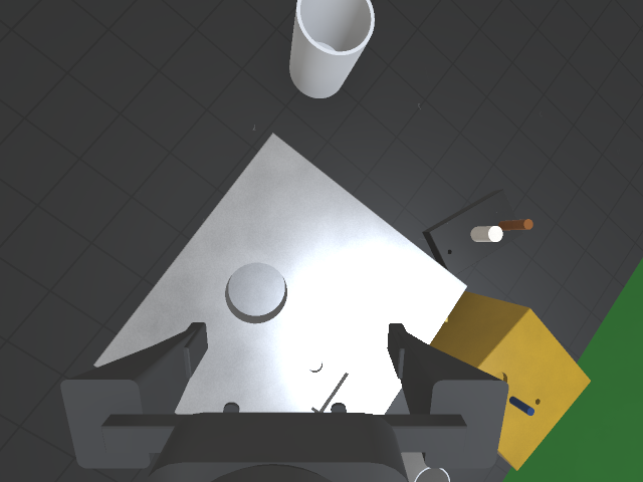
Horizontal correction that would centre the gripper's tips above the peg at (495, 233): 179mm
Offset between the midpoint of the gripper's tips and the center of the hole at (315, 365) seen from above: 29mm
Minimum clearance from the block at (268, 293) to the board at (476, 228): 24mm
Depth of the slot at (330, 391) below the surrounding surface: 6mm
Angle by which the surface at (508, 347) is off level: 0 degrees
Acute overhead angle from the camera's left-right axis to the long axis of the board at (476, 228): 28 degrees
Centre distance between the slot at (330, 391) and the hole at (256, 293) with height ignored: 75mm
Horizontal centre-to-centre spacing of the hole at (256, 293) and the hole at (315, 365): 56mm
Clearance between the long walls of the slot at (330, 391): 8mm
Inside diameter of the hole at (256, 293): 36mm
